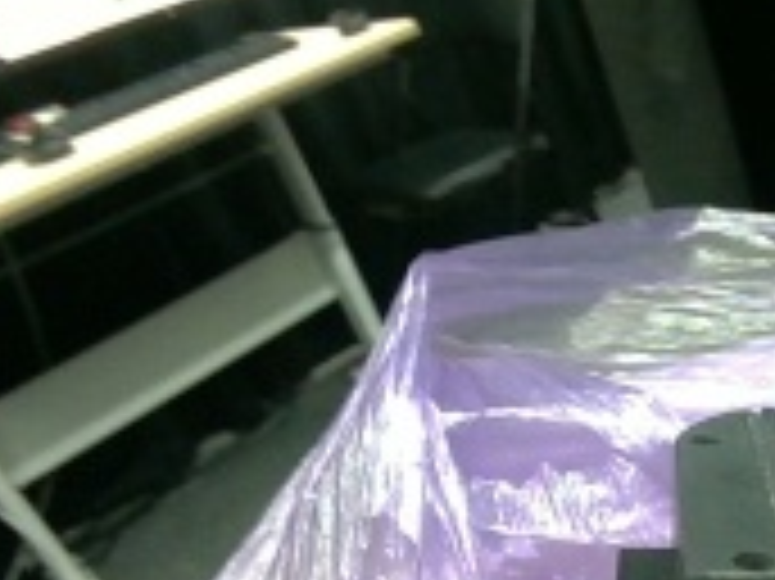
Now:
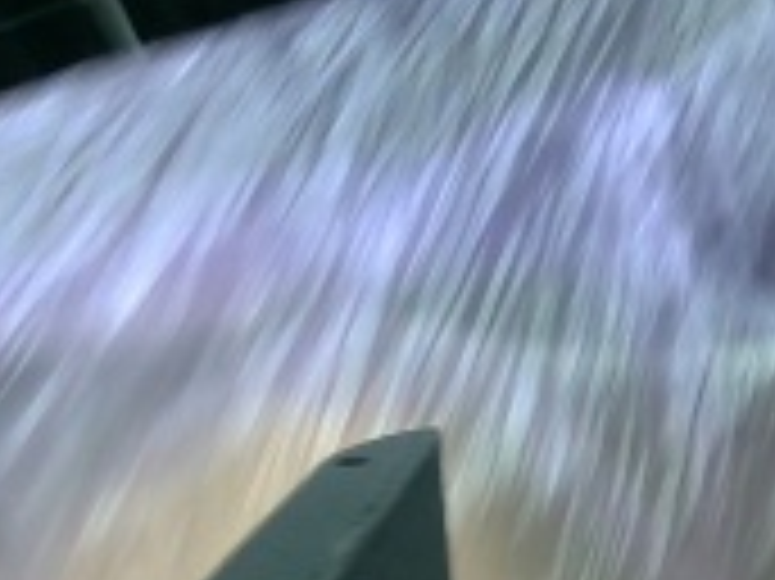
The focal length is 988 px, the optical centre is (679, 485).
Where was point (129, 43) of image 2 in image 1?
[306, 185]
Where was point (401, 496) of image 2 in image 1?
on the gripper
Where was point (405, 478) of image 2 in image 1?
on the gripper
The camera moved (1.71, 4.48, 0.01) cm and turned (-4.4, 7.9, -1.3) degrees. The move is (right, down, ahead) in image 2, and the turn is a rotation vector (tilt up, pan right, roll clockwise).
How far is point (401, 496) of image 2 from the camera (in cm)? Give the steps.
Match in image 1: it moves with the camera, so can't triangulate
Depth ≈ 9.5 cm
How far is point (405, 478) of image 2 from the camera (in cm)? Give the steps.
Match in image 1: it moves with the camera, so can't triangulate
Depth ≈ 9.7 cm
